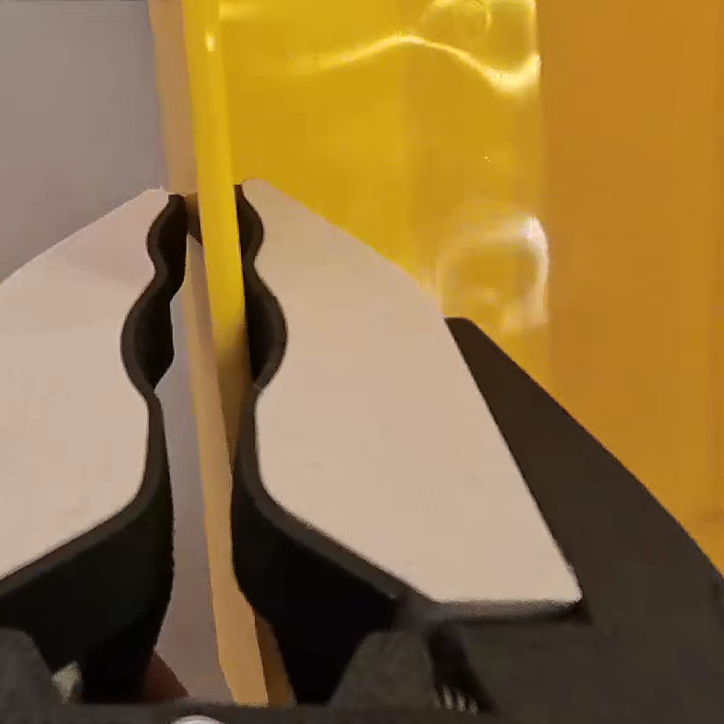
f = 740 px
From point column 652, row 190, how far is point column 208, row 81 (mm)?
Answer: approx 179 mm
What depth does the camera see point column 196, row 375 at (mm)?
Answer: Its depth is about 147 mm.
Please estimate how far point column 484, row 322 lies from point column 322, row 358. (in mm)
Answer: Straight line: 143 mm.
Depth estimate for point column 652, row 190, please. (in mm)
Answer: 243 mm.
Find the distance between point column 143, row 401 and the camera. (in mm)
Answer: Close to 80 mm.
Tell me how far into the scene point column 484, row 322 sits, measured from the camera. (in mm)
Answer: About 227 mm from the camera.
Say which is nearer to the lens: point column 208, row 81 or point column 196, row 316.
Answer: Point column 208, row 81 is closer to the camera.
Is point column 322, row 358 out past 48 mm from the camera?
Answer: yes
